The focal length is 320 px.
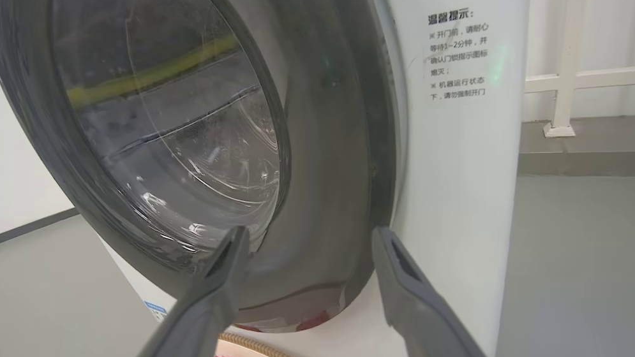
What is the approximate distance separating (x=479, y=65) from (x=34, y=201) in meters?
1.655

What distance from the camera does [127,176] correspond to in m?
0.384

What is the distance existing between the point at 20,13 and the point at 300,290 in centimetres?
36.4

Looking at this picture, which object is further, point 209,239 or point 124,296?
point 124,296

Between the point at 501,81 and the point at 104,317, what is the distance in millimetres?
917

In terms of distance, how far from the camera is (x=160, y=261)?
37.2cm

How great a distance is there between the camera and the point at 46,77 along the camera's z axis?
315 millimetres

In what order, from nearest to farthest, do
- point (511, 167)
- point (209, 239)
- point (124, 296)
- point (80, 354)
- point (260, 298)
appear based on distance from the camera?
point (511, 167) → point (260, 298) → point (209, 239) → point (80, 354) → point (124, 296)

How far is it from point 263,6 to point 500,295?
9.62 inches

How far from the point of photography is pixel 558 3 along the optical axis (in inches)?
29.75

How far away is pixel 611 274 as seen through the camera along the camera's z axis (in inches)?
21.61

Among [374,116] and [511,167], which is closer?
[374,116]

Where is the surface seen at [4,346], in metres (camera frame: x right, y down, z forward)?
(-0.778, 0.419, 0.689)

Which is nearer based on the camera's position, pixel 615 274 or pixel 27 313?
pixel 615 274

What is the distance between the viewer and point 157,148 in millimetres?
391

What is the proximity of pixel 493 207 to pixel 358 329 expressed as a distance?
0.640 ft

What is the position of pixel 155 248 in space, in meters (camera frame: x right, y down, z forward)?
(-0.202, 0.088, 0.374)

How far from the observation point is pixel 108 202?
38.0cm

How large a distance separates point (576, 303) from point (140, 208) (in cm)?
68.2

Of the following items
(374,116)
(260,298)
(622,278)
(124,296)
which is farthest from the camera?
(124,296)

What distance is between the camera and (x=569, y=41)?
0.744 meters

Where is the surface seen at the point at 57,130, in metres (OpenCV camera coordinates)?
(-0.312, -0.058, 0.351)

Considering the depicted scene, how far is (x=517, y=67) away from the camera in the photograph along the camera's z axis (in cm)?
16.0
